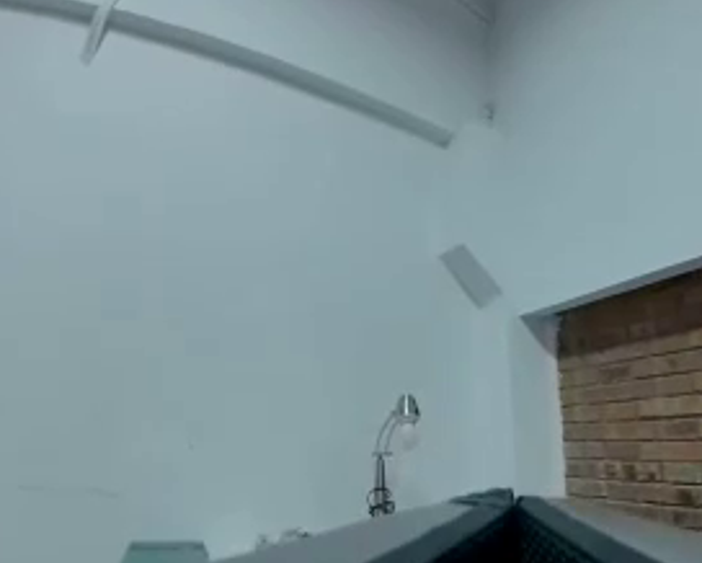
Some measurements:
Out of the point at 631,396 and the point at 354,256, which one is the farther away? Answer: the point at 354,256
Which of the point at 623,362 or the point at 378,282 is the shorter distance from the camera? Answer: the point at 623,362
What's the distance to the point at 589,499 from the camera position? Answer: 88.5 cm
